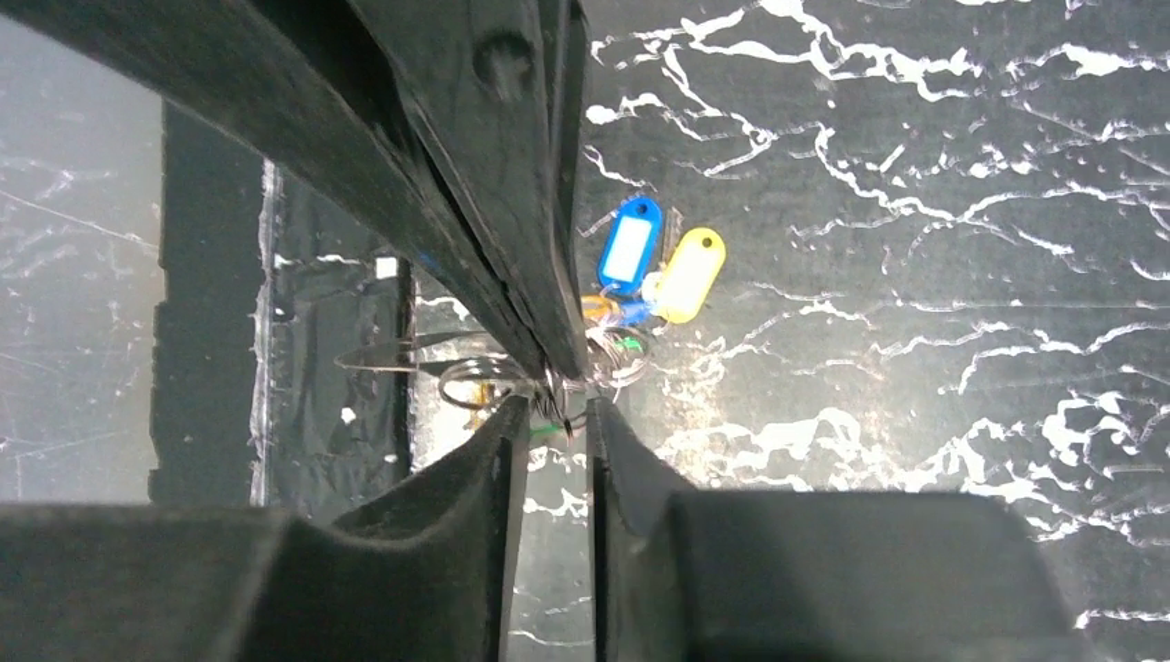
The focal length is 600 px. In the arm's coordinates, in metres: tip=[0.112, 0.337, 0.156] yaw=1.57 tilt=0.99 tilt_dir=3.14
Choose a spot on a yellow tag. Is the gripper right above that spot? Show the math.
Yellow tag: pixel (700, 254)
Where the gripper would land: (567, 408)
Offset right in the image ≈ 0.065 m
Offset up in the image ≈ 0.073 m
Image right, in the arm's axes = (cos(yaw), sin(yaw)) = (cos(1.57), sin(1.57)) = (0.001, 1.000)
Image up, in the arm's axes = (-sin(yaw), cos(yaw)) = (-1.000, 0.001)
Move = offset right * image right + offset up * image up = 0.065 * (0.001, 1.000) + 0.073 * (-1.000, 0.001) = (-0.073, 0.065) m
New position = tip + move = (0.112, 0.337) + (-0.073, 0.065) = (0.039, 0.402) m
Distance to move = sqrt((-0.073)^2 + 0.065^2) = 0.098 m
Lined up (within 0.02 m)? 0.098 >= 0.02, so no
